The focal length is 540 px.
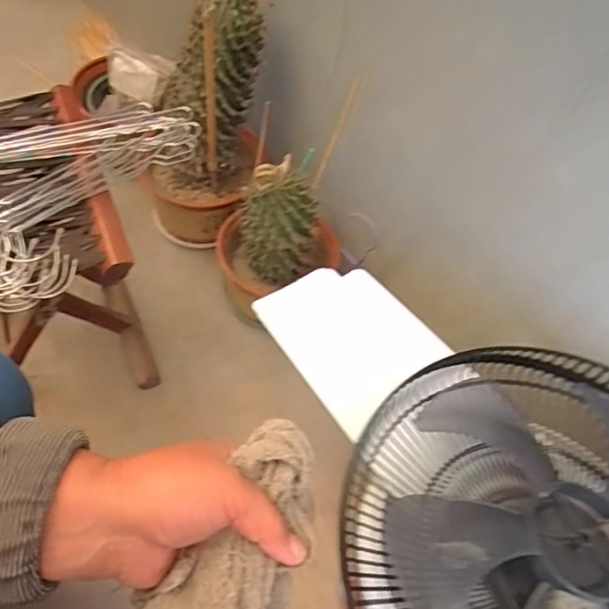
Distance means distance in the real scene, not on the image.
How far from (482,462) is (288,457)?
0.26 meters

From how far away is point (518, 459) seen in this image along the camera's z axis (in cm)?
57.5

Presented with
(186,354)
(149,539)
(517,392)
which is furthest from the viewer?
(186,354)

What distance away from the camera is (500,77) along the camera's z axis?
0.54 meters

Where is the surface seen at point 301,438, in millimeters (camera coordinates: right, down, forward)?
(-3, 81, 343)

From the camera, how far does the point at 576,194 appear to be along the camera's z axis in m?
0.54

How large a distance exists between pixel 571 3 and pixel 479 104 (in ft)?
0.41

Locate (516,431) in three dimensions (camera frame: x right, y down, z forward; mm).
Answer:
(198, 118, 557)

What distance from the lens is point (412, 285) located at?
2.536 feet

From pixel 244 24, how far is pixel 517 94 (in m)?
0.38

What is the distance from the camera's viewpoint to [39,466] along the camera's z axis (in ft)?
0.86

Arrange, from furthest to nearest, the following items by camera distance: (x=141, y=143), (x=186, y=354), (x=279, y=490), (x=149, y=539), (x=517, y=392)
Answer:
1. (x=186, y=354)
2. (x=141, y=143)
3. (x=517, y=392)
4. (x=279, y=490)
5. (x=149, y=539)

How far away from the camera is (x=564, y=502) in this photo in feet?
1.60

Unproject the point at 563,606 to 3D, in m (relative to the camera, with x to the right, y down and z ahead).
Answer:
(0.192, 0.226, 0.459)

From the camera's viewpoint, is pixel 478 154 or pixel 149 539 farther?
pixel 478 154

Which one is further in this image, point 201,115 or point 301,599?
point 201,115

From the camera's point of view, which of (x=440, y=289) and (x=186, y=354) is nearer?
(x=440, y=289)

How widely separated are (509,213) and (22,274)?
50.1cm

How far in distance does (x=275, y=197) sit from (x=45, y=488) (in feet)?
1.72

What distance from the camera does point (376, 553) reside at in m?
0.46

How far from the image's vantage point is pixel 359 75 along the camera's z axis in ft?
2.28

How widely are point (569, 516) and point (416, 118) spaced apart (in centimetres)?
42.9

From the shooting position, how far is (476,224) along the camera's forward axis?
649mm
